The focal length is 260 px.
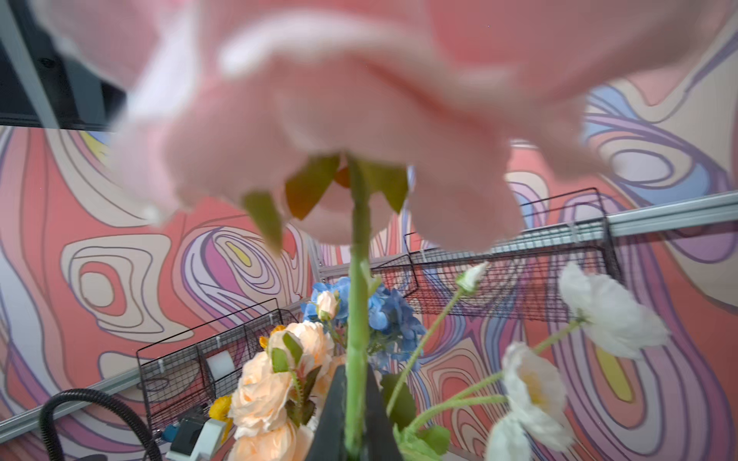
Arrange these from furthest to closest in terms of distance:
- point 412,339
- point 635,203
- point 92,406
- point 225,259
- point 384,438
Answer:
point 225,259 → point 92,406 → point 635,203 → point 412,339 → point 384,438

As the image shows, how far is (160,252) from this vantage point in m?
0.689

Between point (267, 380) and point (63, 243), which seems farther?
point (63, 243)

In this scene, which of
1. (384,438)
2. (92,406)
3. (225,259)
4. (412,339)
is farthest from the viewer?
(225,259)

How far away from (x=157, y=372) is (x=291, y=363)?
639mm

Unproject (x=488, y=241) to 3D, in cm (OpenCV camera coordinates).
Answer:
(4.0, 0.3, 7.6)

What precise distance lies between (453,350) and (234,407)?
1.866ft

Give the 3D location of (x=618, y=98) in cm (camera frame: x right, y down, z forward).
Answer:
(40.3, -18.7, 39.1)

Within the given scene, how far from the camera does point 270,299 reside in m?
0.811

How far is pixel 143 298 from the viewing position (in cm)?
64.8

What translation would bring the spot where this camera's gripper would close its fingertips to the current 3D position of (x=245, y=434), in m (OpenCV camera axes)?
(-0.091, 0.112, 0.124)

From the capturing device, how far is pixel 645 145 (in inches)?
14.80

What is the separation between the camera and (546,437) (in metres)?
0.133

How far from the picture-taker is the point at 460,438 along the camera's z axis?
649 mm

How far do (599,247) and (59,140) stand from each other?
3.698 ft

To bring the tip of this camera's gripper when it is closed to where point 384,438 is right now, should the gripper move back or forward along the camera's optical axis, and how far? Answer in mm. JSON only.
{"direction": "back", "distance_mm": 34}

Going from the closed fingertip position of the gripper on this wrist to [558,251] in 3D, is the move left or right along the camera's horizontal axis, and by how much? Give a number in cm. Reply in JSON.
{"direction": "right", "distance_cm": 37.0}

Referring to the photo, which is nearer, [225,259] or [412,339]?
[412,339]

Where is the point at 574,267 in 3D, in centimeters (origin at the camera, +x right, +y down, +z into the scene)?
(17.8, 2.9, 20.8)

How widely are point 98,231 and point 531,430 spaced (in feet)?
2.824

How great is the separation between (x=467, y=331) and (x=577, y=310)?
45.2 cm

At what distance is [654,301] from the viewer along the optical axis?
0.388m

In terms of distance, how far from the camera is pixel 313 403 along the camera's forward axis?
23.9cm

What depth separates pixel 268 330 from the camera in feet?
2.638

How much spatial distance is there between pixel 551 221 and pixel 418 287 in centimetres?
32.6

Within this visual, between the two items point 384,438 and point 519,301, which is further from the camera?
point 519,301

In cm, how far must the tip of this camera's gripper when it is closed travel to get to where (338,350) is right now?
22.8
